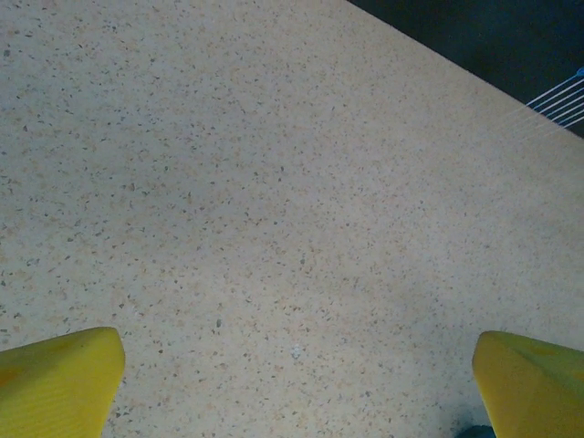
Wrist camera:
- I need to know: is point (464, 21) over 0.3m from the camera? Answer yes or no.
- Yes
